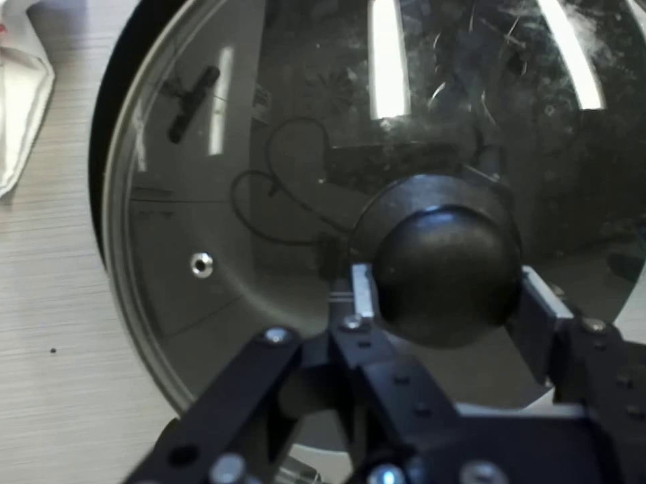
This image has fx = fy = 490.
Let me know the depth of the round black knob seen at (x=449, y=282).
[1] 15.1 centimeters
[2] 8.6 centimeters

[1]

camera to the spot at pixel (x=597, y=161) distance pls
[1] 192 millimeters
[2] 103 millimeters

[1]

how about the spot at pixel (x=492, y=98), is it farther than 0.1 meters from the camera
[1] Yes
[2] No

[1]

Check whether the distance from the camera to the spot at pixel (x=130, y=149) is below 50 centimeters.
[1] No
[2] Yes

[2]

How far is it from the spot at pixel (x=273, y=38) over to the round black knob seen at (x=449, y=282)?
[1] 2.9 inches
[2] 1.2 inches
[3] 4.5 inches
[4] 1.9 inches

[3]

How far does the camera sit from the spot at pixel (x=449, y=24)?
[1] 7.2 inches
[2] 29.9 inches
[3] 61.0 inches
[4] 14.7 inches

[1]

